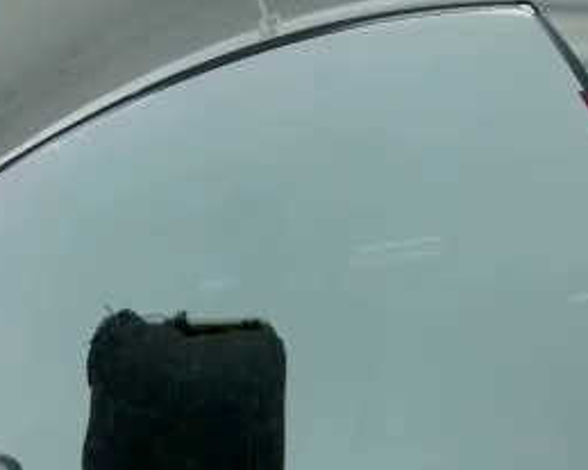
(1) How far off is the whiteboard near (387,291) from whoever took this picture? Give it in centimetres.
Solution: 34.5 cm.
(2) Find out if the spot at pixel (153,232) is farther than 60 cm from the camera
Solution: No.
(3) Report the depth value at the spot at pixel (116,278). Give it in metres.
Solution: 0.407 m.
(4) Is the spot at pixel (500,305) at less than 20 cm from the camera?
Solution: No.
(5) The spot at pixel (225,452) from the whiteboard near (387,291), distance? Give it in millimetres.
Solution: 292 mm.
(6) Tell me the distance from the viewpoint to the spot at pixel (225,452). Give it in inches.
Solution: 2.9 in.
